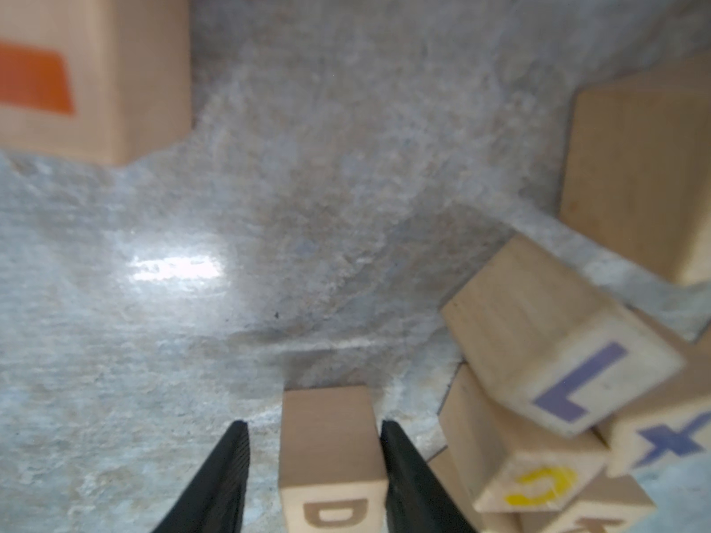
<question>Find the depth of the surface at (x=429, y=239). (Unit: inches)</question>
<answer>Depth: 3.3 in.</answer>
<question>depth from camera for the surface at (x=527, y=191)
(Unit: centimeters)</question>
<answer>Somewhere near 8.0 cm.</answer>
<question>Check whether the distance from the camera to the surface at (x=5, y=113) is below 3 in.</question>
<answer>Yes</answer>
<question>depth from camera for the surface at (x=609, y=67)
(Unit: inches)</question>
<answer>2.7 in, roughly.</answer>
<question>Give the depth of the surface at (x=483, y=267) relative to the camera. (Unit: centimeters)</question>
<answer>Somewhere near 8.9 cm.</answer>
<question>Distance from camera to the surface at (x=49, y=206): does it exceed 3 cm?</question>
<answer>Yes</answer>
